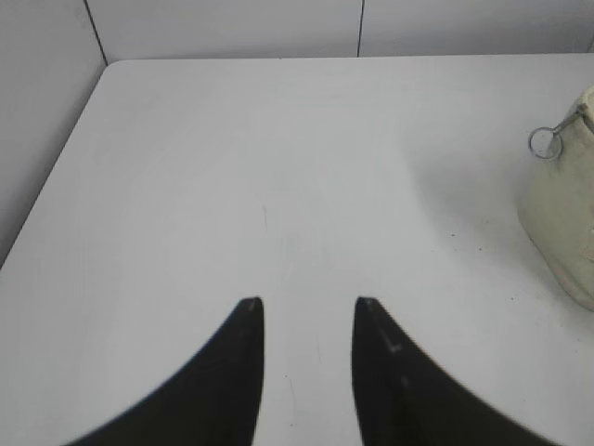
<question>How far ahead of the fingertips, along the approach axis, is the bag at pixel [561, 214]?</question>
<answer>Around 26.5 centimetres</answer>
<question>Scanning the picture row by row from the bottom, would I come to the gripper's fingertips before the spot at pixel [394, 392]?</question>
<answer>No</answer>
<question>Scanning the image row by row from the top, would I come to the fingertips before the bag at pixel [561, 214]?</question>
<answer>No</answer>
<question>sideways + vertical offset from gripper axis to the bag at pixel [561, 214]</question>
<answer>22.2 centimetres right / 7.3 centimetres down</answer>
